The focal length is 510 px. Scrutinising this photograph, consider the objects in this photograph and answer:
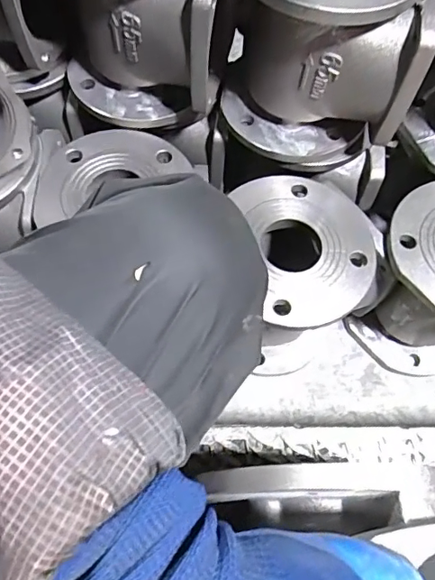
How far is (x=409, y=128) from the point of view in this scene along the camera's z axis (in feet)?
1.924

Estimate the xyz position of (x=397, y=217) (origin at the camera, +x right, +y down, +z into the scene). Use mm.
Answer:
(195, -79, 551)

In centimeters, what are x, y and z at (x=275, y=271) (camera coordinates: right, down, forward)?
(5.9, -2.0, 52.3)

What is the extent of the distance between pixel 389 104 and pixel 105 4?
295 mm

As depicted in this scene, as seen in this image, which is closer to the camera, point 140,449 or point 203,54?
point 140,449

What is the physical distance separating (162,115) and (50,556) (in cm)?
50.5

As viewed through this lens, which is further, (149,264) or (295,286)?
(295,286)

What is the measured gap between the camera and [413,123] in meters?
0.591

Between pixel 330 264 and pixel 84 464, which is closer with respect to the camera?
pixel 84 464

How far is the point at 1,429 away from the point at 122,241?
11.9 cm

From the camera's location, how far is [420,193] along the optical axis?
0.568 metres

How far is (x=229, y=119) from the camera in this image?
0.579 m

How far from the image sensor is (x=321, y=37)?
0.456 m

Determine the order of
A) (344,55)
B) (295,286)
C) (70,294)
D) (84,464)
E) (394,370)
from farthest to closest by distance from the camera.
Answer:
1. (394,370)
2. (295,286)
3. (344,55)
4. (70,294)
5. (84,464)

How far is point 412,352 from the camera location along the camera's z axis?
69.0cm

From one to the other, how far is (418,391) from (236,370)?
46.6cm

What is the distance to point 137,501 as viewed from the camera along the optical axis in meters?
0.192

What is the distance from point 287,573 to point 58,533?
8.7 cm

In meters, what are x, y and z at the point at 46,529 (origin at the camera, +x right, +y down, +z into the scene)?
(-0.055, 0.077, 0.167)

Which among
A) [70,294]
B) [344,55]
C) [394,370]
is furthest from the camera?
[394,370]

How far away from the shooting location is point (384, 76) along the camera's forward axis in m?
0.467

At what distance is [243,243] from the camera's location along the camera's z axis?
29.1 cm

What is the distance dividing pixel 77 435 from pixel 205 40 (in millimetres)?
408
